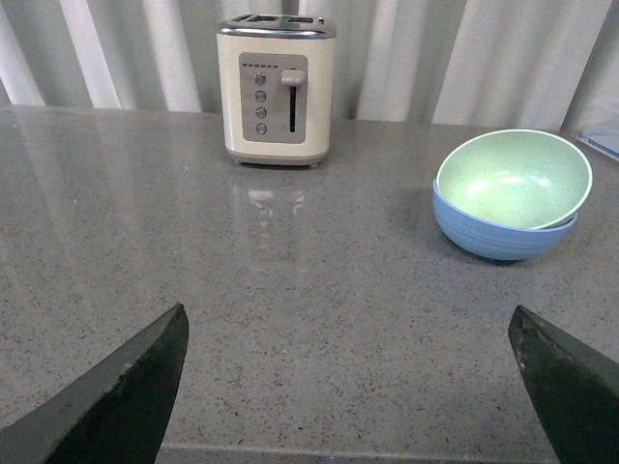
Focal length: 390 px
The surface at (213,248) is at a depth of 38.4 centimeters.
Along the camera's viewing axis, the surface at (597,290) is 35.2 centimeters out.
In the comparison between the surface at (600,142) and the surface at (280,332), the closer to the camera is the surface at (280,332).
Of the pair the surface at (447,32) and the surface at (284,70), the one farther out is the surface at (447,32).
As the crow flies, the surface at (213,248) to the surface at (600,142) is 72.7 centimeters.
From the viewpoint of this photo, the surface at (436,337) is 29.4 centimeters away.
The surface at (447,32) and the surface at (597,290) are 55.9 centimeters apart.
